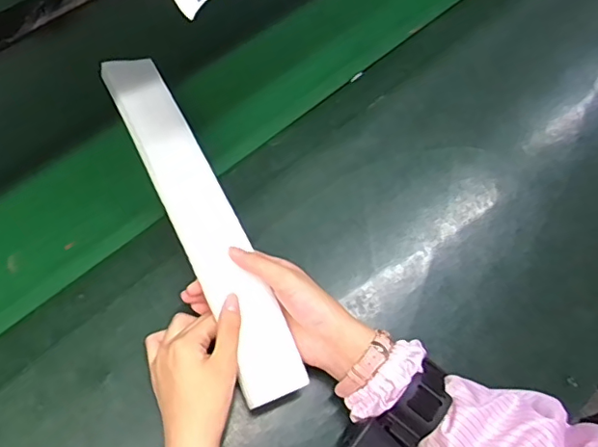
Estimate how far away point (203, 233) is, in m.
0.486
